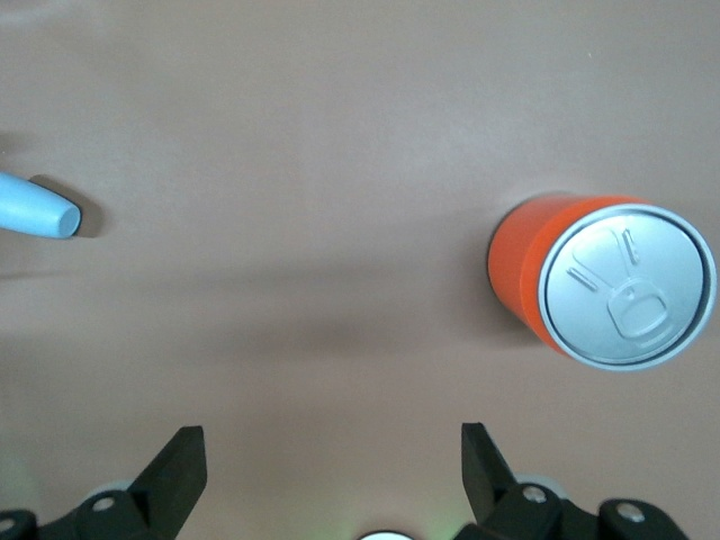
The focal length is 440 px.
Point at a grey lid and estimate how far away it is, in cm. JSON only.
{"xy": [628, 278], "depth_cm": 41.6}
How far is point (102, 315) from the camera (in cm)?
68.5
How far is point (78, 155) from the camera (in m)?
0.642
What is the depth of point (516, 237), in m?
0.504
